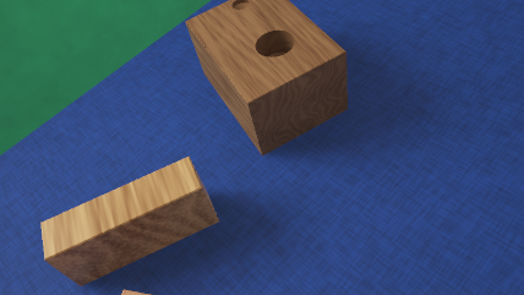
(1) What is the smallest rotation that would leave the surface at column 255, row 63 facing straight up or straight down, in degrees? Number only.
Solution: 0
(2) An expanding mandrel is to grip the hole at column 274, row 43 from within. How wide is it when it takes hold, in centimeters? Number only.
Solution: 3.0
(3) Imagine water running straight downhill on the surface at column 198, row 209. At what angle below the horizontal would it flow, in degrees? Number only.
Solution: 90
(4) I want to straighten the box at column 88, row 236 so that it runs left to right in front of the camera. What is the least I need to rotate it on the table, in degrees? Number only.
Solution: 24
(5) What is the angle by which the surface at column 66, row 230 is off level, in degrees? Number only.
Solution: 0
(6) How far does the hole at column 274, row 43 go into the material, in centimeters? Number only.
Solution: 2.3
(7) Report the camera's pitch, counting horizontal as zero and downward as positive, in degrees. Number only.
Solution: 53
